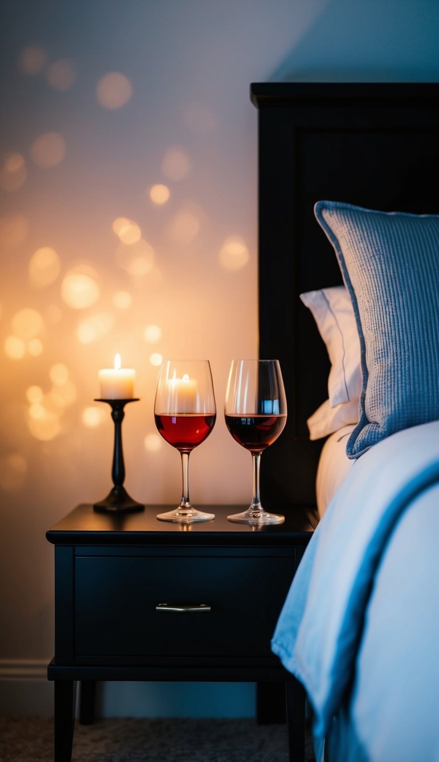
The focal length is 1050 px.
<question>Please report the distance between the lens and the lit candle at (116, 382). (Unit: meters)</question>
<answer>1.53</answer>
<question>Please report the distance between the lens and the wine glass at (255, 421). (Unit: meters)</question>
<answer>1.41</answer>
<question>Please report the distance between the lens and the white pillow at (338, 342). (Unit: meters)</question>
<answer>1.53</answer>
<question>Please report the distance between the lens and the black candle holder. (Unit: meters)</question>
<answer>1.55</answer>
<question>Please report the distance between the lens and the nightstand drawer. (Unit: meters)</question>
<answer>1.38</answer>
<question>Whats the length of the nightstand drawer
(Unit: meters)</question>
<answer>0.28</answer>
